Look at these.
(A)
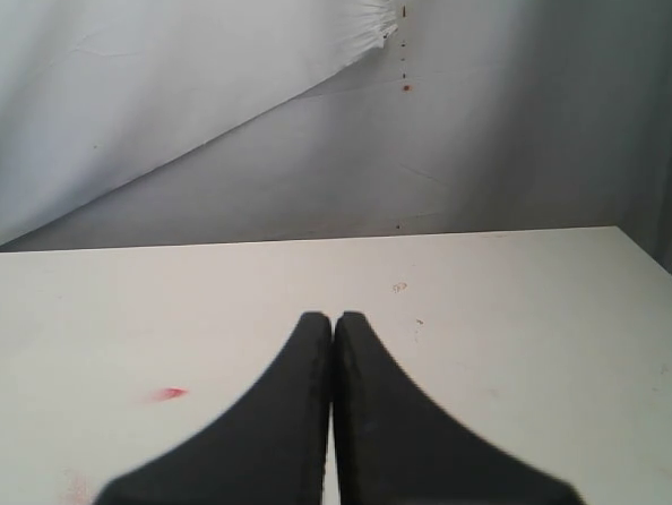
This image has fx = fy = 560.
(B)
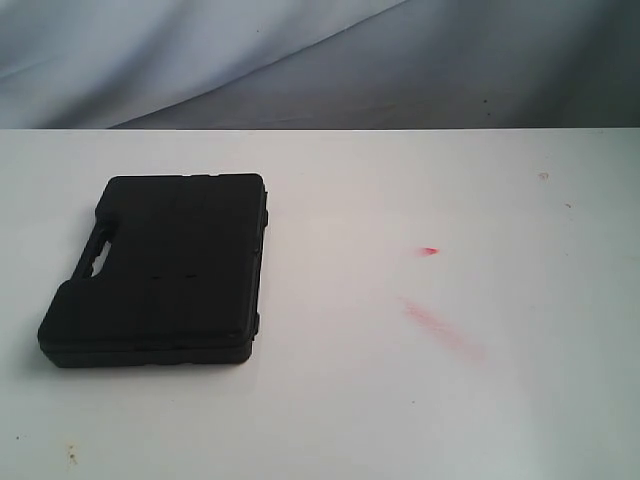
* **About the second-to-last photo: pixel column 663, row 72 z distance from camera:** 0.860m
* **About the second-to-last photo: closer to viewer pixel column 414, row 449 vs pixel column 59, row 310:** pixel column 414, row 449
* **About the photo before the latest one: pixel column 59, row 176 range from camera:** 0.890m
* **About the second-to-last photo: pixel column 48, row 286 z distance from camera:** 0.622m
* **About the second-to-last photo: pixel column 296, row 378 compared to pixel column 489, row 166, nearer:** pixel column 296, row 378
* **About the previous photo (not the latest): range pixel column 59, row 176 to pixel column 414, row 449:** 0.951m
